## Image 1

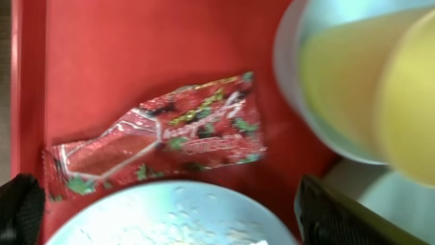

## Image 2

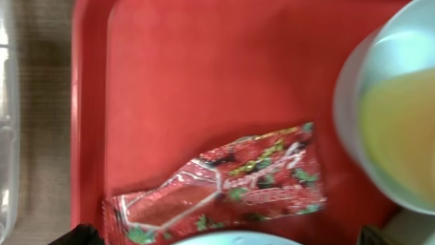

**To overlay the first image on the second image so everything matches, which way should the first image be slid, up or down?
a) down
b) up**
a) down

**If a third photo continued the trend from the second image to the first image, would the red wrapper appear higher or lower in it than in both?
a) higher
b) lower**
a) higher

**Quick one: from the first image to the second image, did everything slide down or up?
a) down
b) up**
a) down

